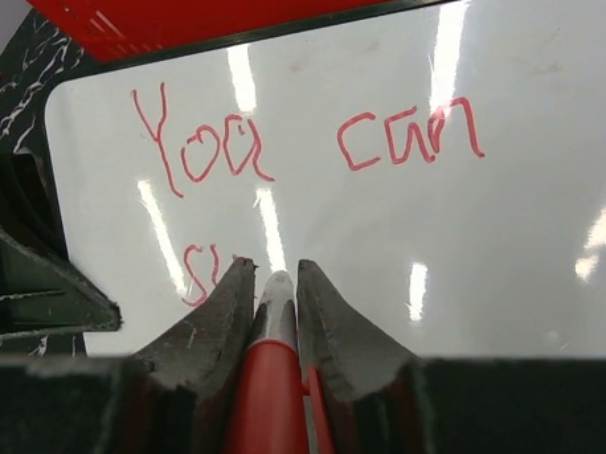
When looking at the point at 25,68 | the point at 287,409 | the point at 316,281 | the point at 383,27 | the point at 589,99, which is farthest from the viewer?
the point at 25,68

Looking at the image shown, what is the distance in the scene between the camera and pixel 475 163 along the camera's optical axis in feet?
0.708

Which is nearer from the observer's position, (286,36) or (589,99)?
(589,99)

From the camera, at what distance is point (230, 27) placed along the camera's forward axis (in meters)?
0.352

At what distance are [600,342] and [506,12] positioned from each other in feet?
0.442

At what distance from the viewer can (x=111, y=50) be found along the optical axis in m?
0.439

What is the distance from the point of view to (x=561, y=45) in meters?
0.198

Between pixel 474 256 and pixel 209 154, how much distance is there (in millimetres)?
132

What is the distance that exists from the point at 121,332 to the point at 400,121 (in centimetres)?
19.1

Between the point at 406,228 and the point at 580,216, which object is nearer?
the point at 580,216

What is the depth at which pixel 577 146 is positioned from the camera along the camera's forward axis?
0.202 metres

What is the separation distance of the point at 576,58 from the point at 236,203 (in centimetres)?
15.8

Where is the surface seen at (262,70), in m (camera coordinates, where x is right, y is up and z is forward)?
(-0.019, 0.073, 0.239)

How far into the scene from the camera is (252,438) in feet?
0.223

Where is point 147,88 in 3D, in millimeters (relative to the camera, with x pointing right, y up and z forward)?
(-79, 71, 259)

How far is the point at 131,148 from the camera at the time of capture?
267 millimetres

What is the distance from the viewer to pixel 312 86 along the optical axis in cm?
23.3

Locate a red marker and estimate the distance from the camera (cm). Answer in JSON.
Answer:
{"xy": [278, 413], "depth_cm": 7.4}
